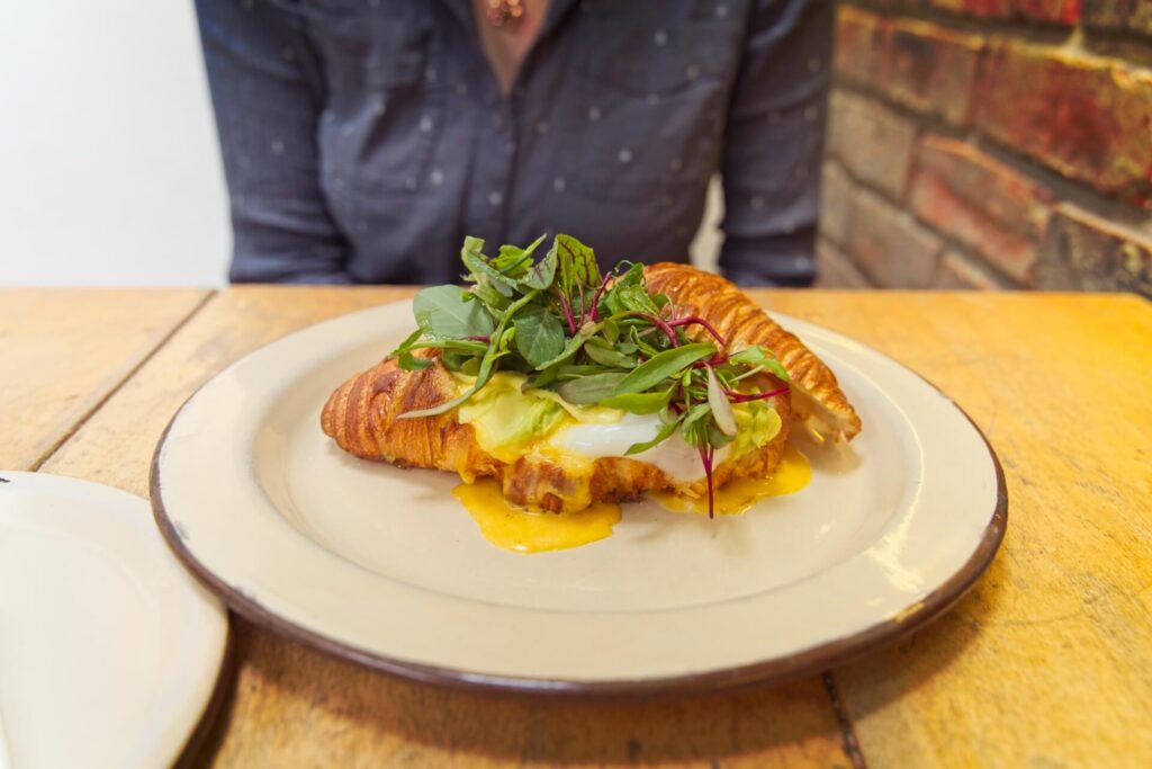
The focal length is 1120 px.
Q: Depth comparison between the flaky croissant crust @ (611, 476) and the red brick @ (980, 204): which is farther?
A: It would be the red brick.
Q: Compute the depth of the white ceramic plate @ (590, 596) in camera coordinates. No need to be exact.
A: It's roughly 35 centimetres from the lens.
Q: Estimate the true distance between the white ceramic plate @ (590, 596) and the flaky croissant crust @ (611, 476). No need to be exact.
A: They're about 6 centimetres apart.
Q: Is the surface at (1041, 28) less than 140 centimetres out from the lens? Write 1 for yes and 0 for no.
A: 1
